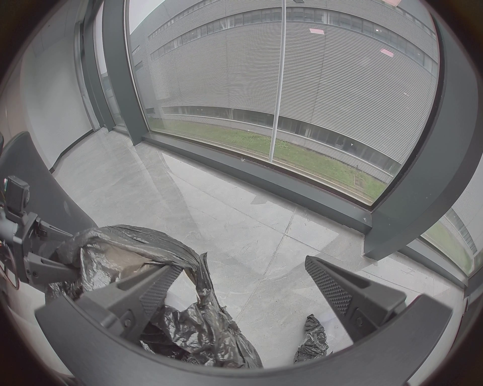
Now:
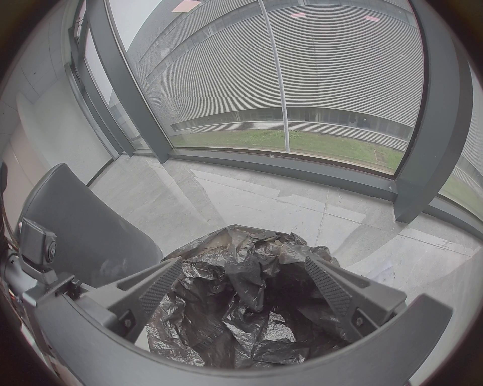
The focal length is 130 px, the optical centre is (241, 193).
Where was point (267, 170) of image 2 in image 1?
[235, 174]
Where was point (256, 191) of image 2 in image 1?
[217, 195]
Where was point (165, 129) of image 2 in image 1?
[146, 111]
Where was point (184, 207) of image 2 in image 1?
[139, 197]
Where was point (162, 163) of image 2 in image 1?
[134, 144]
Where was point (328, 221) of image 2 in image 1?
[287, 244]
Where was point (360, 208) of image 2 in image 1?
[327, 236]
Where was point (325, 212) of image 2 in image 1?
[286, 234]
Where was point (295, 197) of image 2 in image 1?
[257, 211]
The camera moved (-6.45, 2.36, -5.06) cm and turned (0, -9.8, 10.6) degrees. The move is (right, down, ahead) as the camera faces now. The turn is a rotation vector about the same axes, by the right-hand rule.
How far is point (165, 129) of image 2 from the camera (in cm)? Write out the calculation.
Match in image 1: (146, 111)
Lens distortion: too large to triangulate
Estimated depth ≈ 85.6 cm
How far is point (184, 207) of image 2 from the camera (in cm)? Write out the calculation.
Match in image 1: (139, 197)
Lens distortion: too large to triangulate
Estimated depth ≈ 55.9 cm
